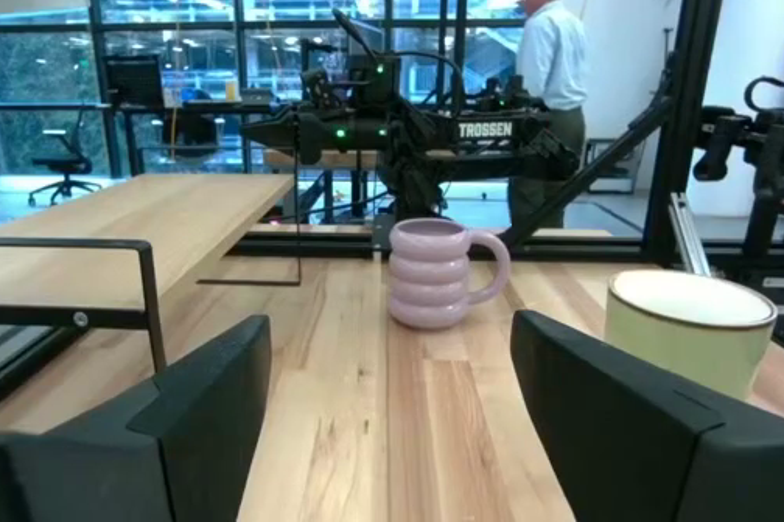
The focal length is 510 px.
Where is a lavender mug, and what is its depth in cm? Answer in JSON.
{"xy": [439, 271], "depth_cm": 52.3}
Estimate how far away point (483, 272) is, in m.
0.718
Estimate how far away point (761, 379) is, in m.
0.449
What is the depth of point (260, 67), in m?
4.052
